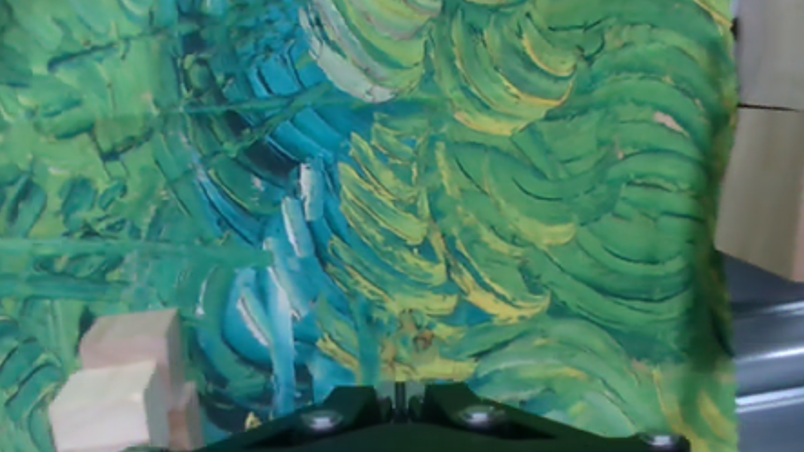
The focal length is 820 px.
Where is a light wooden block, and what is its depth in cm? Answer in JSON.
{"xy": [109, 405], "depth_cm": 27.1}
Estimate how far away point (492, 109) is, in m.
0.331
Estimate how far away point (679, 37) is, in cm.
33.4
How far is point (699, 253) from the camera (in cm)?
34.5
